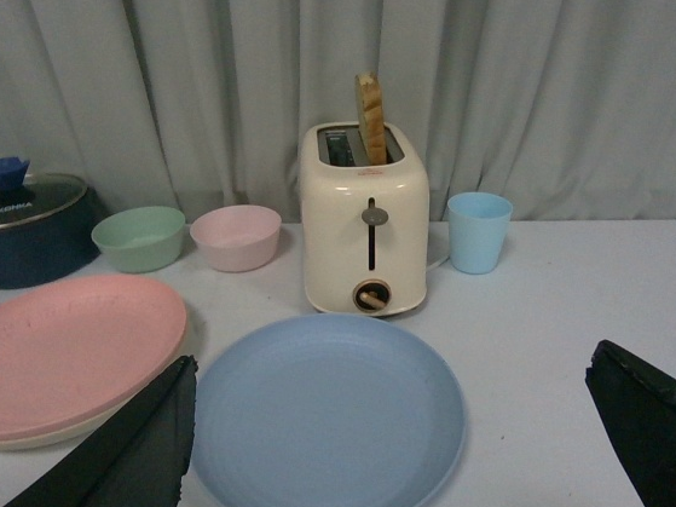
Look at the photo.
> Depth reading at the spot at x=568, y=52?
[A] 14.2 inches
[B] 22.9 inches
B
> Is it the blue plate near x=327, y=419 or the spot at x=221, y=15 that's farther from the camera?
[A] the blue plate near x=327, y=419
[B] the spot at x=221, y=15
B
> How far is the spot at x=1, y=447 from where the picture was taken?
[A] 31.9 inches
[B] 70.1 inches
[C] 14.5 inches
[D] 153.9 inches
C
> The spot at x=497, y=251 vs the spot at x=333, y=495: is the first one farther from the camera?
[A] Yes
[B] No
A
> If you measured straight from the blue plate near x=327, y=419 to the spot at x=568, y=52 with a ruler, what would you get?
[A] 33.7 inches
[B] 20.2 inches
B
> i need the depth for the spot at x=90, y=479
[A] 2.8 inches
[B] 4.3 inches
A
